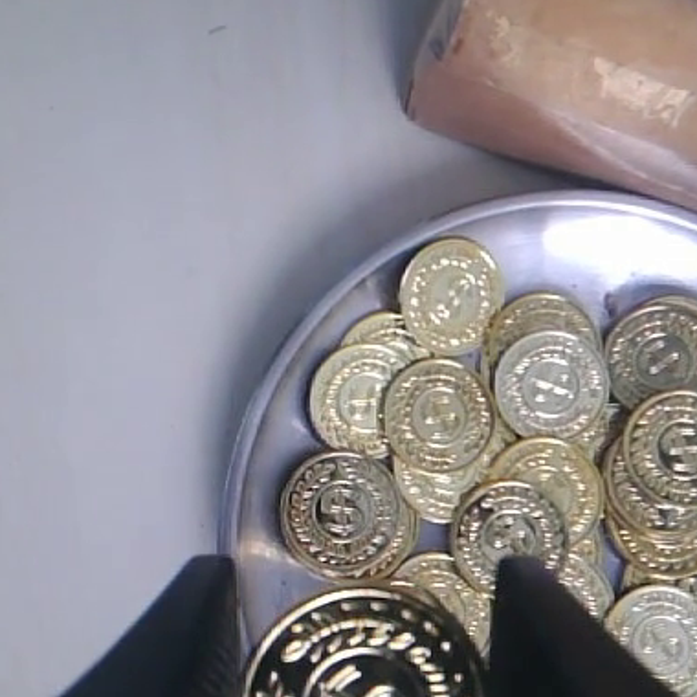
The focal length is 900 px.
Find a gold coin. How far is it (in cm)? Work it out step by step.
Location: (453, 287)
Opposite edges: (422, 346), (476, 242)
Apparent size = √((476 - 422)² + (346 - 242)²) = 117 px
Physical size ≈ 3.5 cm
Depth = focal length · physical size / apparent size = 900 · 3.5 / 117 = 26.9 cm
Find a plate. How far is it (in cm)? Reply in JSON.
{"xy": [611, 250], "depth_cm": 27.6}
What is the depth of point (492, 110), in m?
0.246
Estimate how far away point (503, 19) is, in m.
0.201
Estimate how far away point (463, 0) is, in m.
0.201
